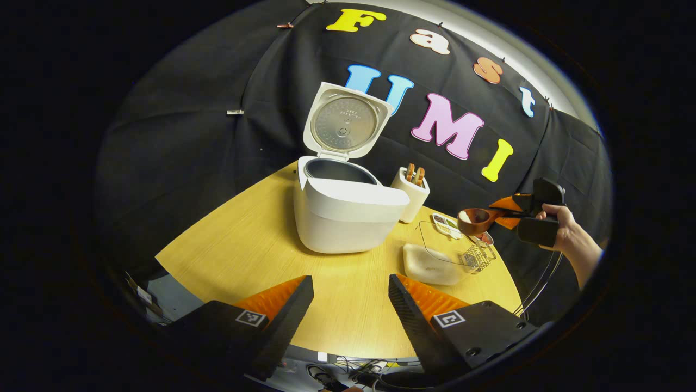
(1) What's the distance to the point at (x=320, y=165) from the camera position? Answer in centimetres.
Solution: approximately 49.4 cm
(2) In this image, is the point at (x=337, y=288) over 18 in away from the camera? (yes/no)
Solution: no
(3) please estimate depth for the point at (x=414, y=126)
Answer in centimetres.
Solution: approximately 73.1 cm
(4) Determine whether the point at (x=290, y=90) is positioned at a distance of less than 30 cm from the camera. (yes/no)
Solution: no
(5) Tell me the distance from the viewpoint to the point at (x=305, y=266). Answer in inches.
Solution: approximately 13.3 in
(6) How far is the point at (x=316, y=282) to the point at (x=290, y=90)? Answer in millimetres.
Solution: approximately 898 mm
